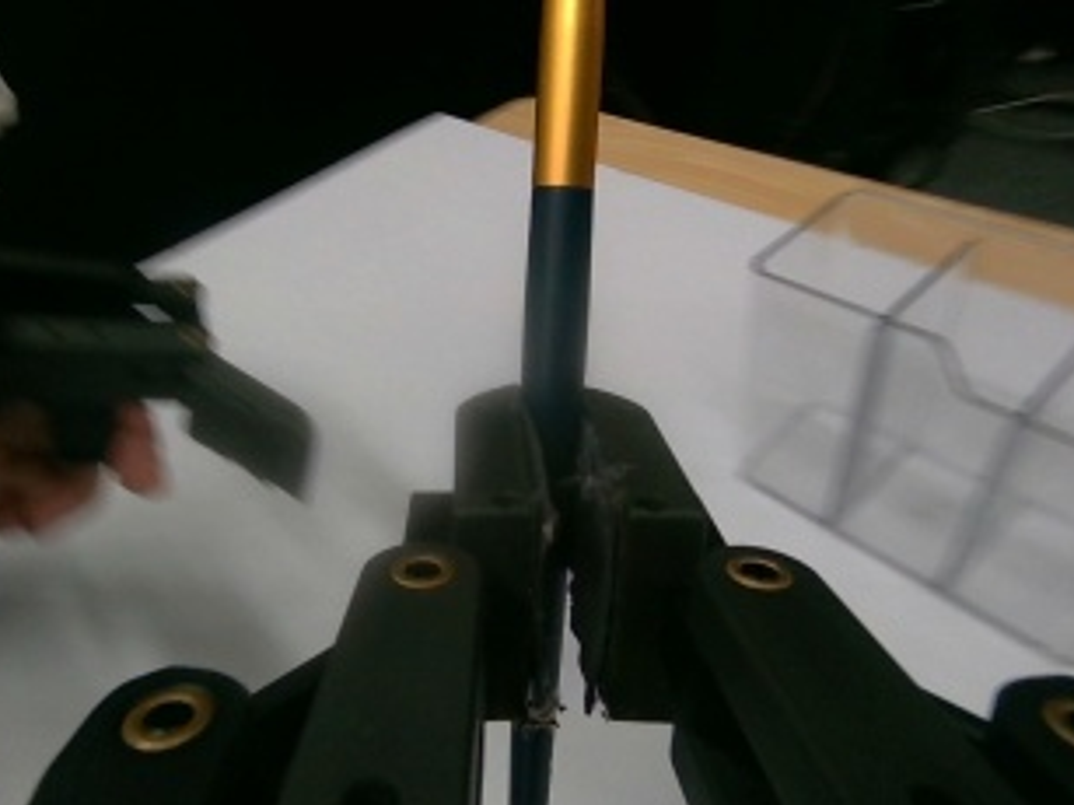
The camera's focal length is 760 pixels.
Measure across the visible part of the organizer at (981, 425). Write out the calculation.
Actual span ≈ 11.7 cm
Edges: (934, 584), (1017, 230)
Span in the image = √((1017 - 934)² + (584 - 230)²) = 364 px
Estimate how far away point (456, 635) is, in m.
0.062
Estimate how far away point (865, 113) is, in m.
1.444
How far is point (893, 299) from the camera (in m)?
0.265
